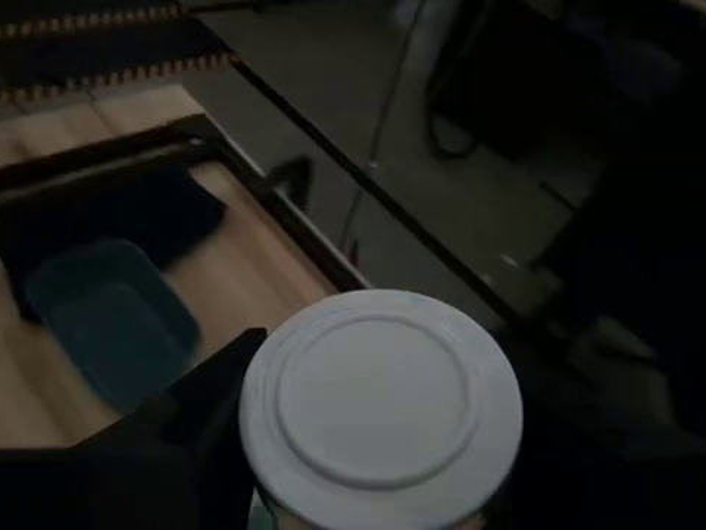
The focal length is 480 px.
<question>What's the distance from my viewpoint to point (430, 150)? Round it.</question>
<answer>About 228 cm</answer>
<question>Depth comparison between point (358, 147) and point (356, 321): which is farther?</question>
<answer>Point (358, 147)</answer>
<question>please estimate depth for the white-lidded jar near (378, 408)
Round it.</question>
<answer>About 7 cm</answer>
<question>Which of point (428, 393) and point (65, 36) is at the greater distance from the camera?</question>
<answer>Point (65, 36)</answer>
